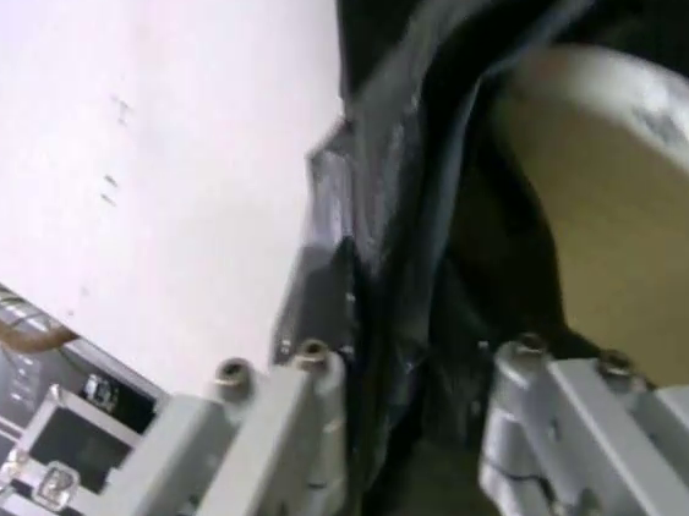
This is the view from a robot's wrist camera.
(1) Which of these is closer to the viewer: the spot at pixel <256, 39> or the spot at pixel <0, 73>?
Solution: spot at pixel <256, 39>
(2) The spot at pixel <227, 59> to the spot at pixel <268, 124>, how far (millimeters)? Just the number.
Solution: 70
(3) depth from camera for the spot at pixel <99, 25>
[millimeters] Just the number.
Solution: 458
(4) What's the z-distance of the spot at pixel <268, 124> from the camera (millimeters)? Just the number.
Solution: 479
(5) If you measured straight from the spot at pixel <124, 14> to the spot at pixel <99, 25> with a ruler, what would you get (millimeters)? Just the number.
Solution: 38
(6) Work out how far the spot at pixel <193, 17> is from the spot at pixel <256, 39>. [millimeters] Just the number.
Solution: 71
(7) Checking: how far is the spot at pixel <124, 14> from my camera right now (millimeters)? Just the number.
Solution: 445
